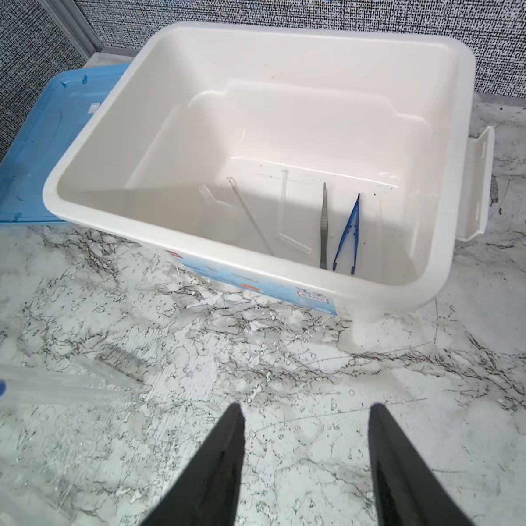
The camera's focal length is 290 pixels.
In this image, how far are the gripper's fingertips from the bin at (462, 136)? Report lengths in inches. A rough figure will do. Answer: The distance from the fingertips to the bin at (462, 136) is 8 inches.
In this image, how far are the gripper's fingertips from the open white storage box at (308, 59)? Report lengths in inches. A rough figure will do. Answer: The distance from the fingertips to the open white storage box at (308, 59) is 12 inches.
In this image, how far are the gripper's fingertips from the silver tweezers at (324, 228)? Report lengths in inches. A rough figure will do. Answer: The distance from the fingertips to the silver tweezers at (324, 228) is 12 inches.
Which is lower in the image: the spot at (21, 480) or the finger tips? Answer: The spot at (21, 480) is lower in the image.
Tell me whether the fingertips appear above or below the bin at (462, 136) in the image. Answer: In the image, the fingertips are below the bin at (462, 136).
